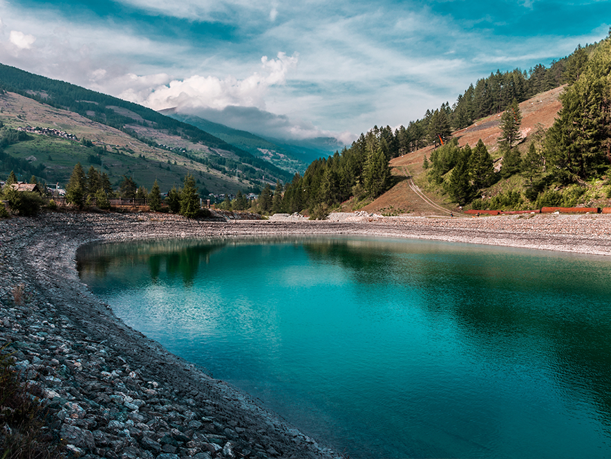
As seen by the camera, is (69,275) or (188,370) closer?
(188,370)

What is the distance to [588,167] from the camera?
6815 centimetres

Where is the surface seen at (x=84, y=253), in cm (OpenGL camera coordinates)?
(-2906, -320, -4664)

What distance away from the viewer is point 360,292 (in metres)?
32.7

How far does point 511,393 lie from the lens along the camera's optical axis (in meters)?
14.7

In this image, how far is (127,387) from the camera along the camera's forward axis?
10.8m

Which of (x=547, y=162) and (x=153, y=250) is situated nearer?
(x=153, y=250)

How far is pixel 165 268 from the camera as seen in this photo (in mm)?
41279

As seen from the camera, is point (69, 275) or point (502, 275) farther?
point (502, 275)

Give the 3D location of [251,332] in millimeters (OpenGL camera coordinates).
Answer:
(-3286, -6246, -21501)

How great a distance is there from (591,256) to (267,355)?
167ft

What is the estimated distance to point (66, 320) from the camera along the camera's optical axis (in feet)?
53.9

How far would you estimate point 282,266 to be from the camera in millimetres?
46424

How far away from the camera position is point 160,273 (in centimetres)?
3853

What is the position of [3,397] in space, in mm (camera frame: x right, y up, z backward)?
(-5962, -3322, -6995)

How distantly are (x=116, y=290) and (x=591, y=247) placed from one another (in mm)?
60206

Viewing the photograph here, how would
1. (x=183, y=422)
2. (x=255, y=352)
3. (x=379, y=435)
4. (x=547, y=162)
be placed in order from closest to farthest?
1. (x=183, y=422)
2. (x=379, y=435)
3. (x=255, y=352)
4. (x=547, y=162)

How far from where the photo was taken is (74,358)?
38.1 ft

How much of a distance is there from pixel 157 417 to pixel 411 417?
28.6 ft

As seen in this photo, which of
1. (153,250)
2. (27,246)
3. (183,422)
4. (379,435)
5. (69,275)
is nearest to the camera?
(183,422)

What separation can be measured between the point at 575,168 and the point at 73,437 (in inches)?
3378

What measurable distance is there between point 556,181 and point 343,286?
202ft

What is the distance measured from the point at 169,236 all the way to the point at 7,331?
64.1m
